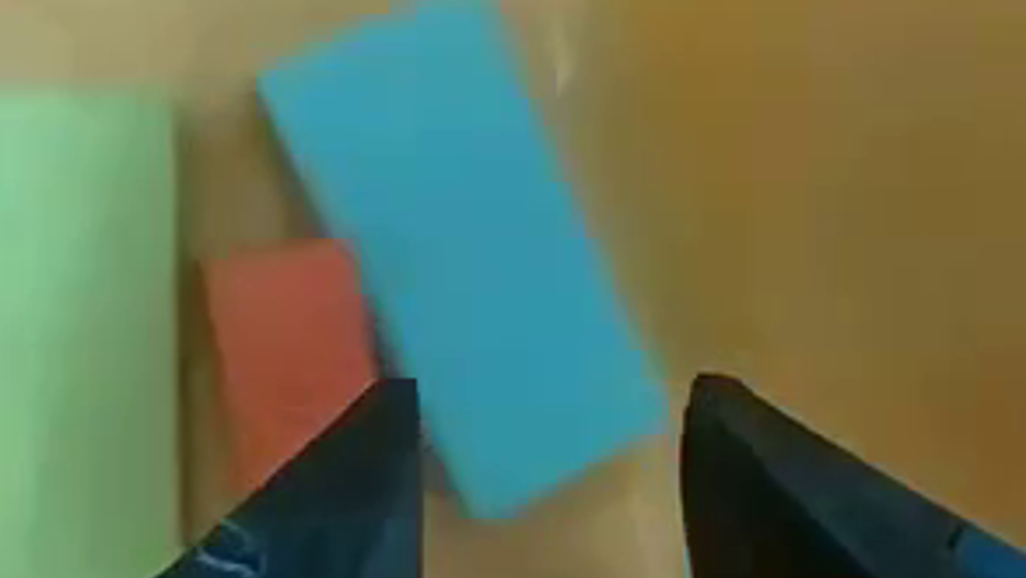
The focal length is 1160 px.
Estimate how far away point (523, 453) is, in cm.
12.4
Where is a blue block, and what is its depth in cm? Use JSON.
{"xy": [470, 289], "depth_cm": 12.4}
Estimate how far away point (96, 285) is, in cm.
12.0
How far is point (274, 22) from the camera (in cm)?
13.9
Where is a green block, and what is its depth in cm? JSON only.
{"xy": [40, 355], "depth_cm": 11.7}
